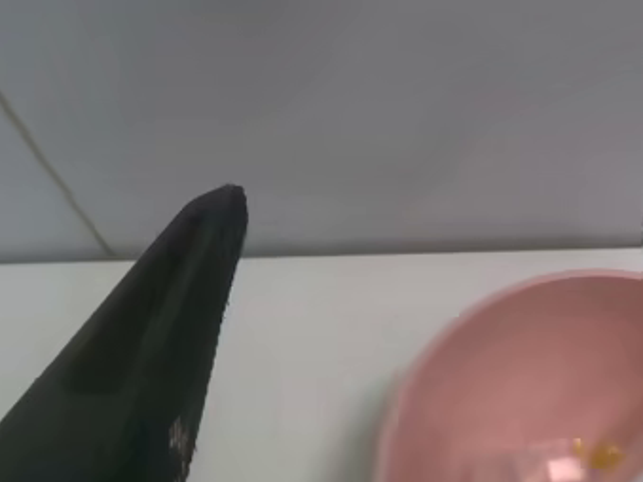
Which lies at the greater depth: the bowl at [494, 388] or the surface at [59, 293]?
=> The surface at [59, 293]
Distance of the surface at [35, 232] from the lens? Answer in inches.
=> 12.0in
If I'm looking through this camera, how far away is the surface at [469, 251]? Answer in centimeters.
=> 29.4cm
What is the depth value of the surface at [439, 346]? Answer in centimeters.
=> 19.2cm
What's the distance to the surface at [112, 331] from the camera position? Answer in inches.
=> 3.4in
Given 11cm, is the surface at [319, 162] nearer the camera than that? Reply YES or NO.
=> NO
